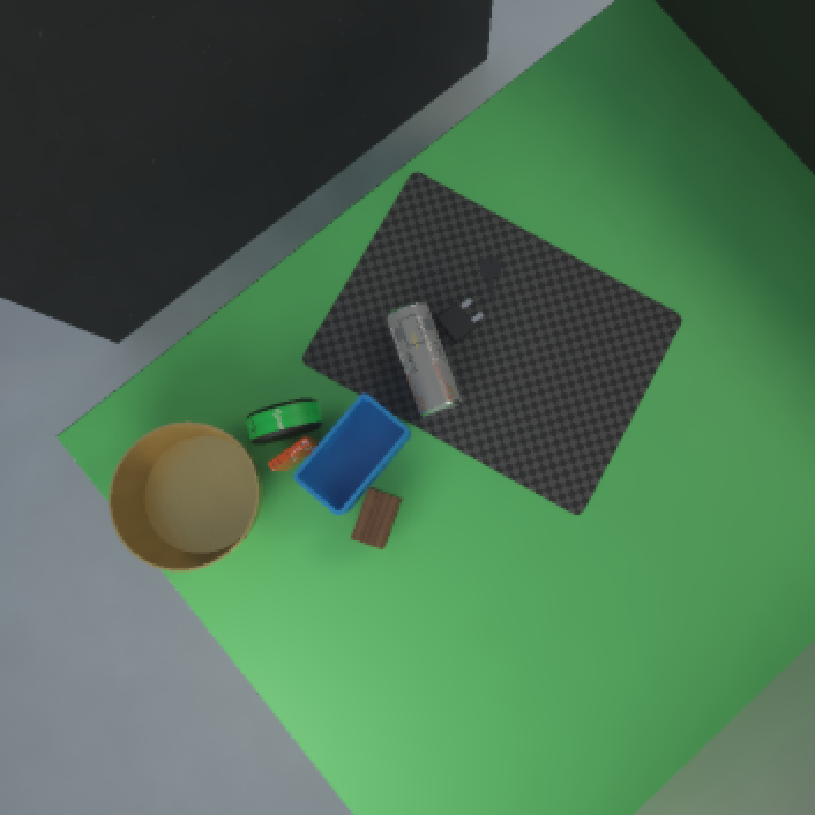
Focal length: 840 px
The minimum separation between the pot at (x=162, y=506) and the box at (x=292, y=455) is 16 millimeters.
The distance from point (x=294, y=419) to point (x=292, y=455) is 42 millimeters.
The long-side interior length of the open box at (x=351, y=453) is 118 millimeters.
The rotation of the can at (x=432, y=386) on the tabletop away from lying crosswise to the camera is 71°.
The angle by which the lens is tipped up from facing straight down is 5°.
